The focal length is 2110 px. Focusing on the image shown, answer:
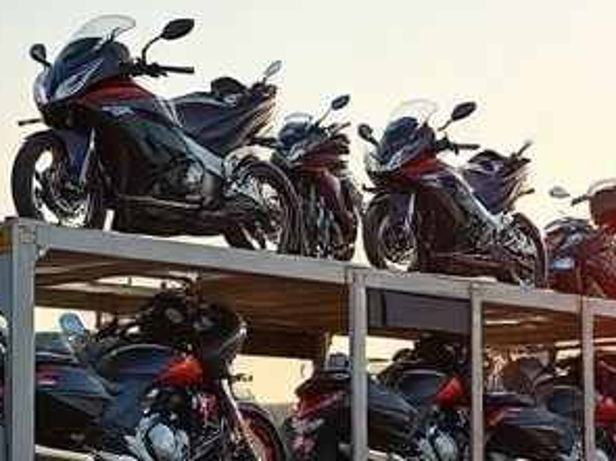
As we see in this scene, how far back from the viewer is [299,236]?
15547 millimetres

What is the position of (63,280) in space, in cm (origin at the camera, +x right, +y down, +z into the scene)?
(-165, 34, 1421)

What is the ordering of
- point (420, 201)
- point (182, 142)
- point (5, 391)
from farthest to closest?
point (420, 201), point (182, 142), point (5, 391)

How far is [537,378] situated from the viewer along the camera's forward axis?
18.0m

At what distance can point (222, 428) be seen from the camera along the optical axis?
13.6 metres

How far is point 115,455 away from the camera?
12803 mm

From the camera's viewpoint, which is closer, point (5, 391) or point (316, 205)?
point (5, 391)

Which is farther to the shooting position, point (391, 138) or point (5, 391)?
point (391, 138)

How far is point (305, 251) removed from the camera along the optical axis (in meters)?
15.7

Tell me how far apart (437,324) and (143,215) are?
2.55m

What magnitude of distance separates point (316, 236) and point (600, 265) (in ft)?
13.8

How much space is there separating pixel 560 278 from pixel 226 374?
20.0ft

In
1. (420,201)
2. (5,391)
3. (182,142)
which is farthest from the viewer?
(420,201)

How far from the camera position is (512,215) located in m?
18.1

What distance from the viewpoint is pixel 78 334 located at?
14.0m

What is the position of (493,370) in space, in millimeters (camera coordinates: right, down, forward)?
(1637, 1233, 18582)

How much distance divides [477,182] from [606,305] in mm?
1579

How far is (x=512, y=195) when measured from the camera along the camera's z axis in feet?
59.7

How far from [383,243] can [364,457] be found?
2757mm

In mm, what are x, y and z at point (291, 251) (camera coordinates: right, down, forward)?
(-123, 154, 15531)

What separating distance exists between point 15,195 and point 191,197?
134 centimetres

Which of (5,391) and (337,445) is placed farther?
(337,445)

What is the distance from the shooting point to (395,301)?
14860 mm
